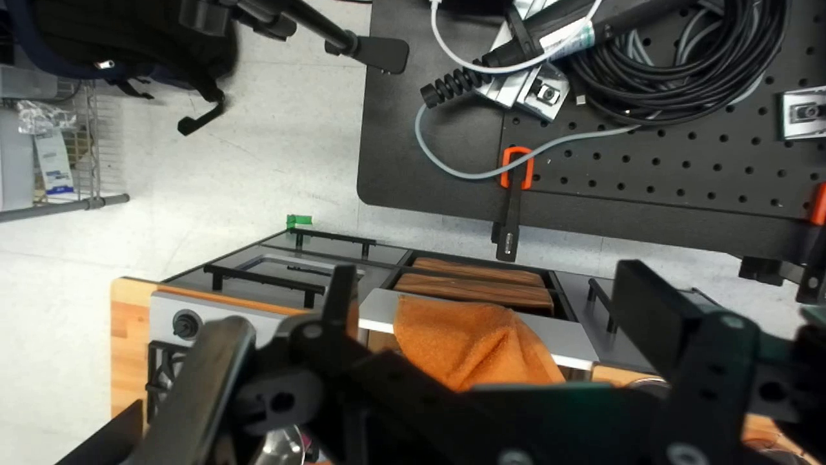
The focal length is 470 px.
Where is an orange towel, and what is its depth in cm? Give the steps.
Position in the image: (468, 336)
Edges: (395, 339), (551, 354)
Size in the image = √((551 − 395)² + (354 − 339)²) = 157 px
Real size ≈ 22.4 cm
Distance from the camera = focal length × real size / size in the image = 470 × 22.4 / 157 = 67.1 cm
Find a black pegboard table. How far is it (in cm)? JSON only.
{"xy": [670, 174], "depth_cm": 44.6}
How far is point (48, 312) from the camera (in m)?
1.482
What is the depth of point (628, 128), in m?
0.442
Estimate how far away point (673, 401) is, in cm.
8.1
